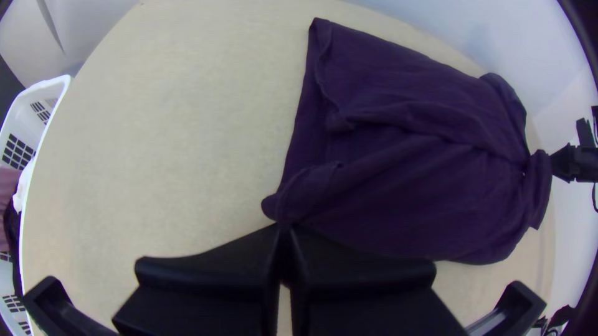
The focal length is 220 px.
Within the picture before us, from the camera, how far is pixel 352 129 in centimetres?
17.4

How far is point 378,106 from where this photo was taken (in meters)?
0.177

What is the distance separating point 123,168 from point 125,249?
0.072 meters

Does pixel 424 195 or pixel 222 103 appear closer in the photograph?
pixel 424 195

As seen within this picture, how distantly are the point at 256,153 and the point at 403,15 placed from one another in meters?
0.445

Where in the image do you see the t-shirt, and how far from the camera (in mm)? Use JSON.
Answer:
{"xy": [411, 168], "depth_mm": 161}

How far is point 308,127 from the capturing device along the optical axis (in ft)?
0.585

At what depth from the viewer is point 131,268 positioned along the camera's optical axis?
0.129 metres

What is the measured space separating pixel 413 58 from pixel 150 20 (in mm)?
403

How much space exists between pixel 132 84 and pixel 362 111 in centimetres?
24.7

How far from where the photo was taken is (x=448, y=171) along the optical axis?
0.165 m

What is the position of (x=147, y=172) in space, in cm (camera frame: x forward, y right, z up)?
(15.7, -11.6, 0.0)

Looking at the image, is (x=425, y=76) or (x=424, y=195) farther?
(x=425, y=76)

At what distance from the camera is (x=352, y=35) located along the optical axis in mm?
213

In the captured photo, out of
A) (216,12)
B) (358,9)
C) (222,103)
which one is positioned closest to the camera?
(222,103)

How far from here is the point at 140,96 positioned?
0.597 ft

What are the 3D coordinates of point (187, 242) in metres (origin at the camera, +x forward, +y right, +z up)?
(0.143, -0.072, -0.053)

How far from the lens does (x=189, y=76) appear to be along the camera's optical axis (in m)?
0.195
